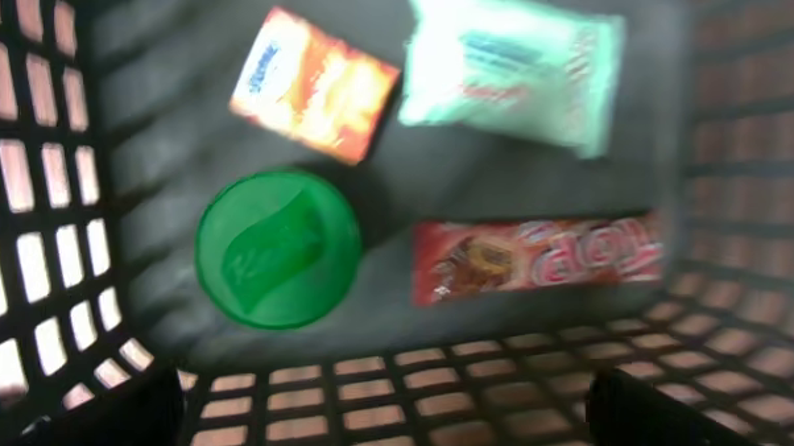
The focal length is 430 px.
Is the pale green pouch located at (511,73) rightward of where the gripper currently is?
yes
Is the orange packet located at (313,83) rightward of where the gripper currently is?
no
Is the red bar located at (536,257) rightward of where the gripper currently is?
yes
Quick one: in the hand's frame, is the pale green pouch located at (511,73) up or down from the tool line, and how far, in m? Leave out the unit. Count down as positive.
-0.050
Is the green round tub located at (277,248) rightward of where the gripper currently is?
no
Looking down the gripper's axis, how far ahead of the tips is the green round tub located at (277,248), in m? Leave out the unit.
0.077
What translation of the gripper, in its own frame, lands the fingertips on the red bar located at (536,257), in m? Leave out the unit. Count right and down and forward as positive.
[0.097, 0.057, 0.163]
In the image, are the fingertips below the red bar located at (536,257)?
yes
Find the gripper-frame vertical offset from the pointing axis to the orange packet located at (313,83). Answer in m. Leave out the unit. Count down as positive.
-0.047
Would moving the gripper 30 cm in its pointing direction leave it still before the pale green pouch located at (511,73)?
no
